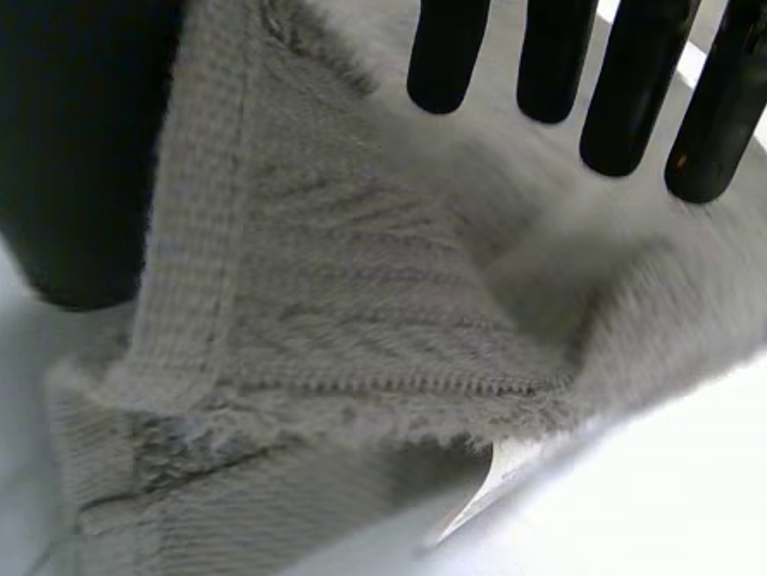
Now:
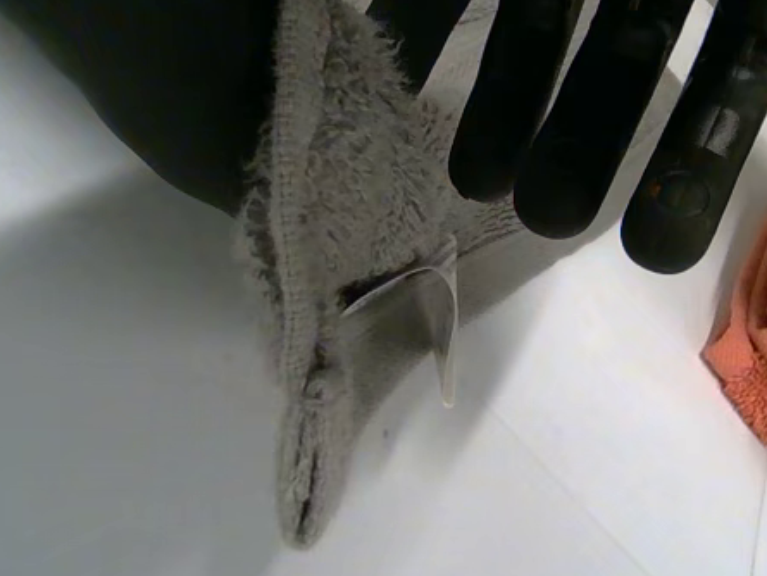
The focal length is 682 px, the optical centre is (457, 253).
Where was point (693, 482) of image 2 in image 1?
out of view
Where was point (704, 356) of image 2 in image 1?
out of view
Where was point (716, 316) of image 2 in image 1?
out of view
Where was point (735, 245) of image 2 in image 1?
out of view
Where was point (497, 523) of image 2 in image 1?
out of view
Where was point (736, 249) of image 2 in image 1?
out of view
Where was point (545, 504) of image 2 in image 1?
out of view
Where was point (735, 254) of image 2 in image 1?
out of view
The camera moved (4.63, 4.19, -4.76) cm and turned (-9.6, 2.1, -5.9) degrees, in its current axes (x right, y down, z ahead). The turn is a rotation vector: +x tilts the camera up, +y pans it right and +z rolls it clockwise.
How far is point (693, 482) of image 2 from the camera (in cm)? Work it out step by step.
Match in image 1: out of view, so can't triangulate
Estimated depth ≈ 22.7 cm
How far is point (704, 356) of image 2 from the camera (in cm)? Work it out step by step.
Match in image 1: out of view, so can't triangulate
Estimated depth ≈ 26.9 cm
